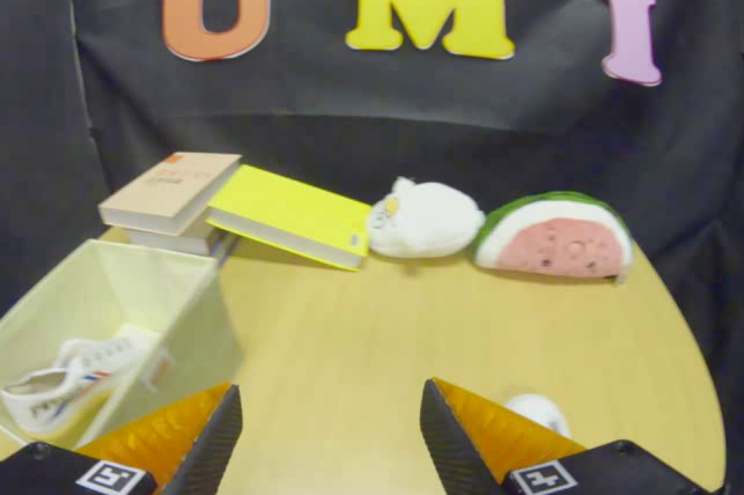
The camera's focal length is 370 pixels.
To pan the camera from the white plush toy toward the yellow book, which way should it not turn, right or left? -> right
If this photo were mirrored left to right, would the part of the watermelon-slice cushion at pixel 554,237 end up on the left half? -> yes
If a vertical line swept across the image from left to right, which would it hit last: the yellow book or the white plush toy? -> the white plush toy
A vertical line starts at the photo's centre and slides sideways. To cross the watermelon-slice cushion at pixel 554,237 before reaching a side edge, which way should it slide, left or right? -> right
